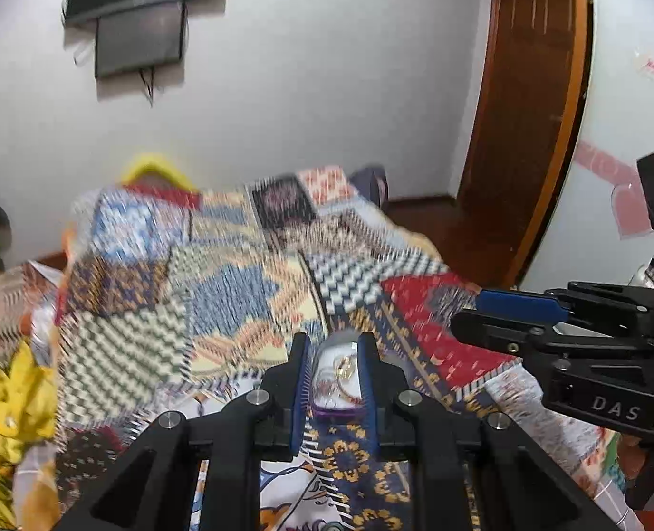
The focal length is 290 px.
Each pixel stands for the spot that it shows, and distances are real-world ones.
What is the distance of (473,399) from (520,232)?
1.651m

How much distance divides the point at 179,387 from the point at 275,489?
0.137m

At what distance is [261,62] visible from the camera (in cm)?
106.9

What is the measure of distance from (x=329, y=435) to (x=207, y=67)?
1.362m

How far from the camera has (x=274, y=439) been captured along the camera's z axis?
6.6cm

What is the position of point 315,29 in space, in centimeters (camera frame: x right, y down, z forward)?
(-6.4, -112.9, 106.2)

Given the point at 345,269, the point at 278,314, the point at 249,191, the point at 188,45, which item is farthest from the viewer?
the point at 188,45

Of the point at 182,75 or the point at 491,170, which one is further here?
the point at 491,170

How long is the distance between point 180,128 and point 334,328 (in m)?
1.209

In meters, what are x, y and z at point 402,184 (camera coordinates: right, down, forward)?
(0.505, -0.551, 1.876)

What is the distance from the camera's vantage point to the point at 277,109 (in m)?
1.242

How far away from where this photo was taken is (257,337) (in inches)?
12.31

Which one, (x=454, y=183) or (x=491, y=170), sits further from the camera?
(x=454, y=183)

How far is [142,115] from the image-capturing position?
959 millimetres

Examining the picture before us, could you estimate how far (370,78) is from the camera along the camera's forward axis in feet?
4.378

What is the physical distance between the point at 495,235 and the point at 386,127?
1.005 meters

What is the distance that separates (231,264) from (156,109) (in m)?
1.071

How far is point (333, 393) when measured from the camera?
256 millimetres

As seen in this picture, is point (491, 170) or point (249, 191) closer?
point (249, 191)

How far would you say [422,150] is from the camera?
1793 millimetres

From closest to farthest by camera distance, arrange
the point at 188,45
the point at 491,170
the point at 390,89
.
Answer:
the point at 188,45 → the point at 390,89 → the point at 491,170

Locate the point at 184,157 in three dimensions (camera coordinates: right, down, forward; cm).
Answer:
(-66.0, -49.5, 116.8)

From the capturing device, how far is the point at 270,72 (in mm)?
1119
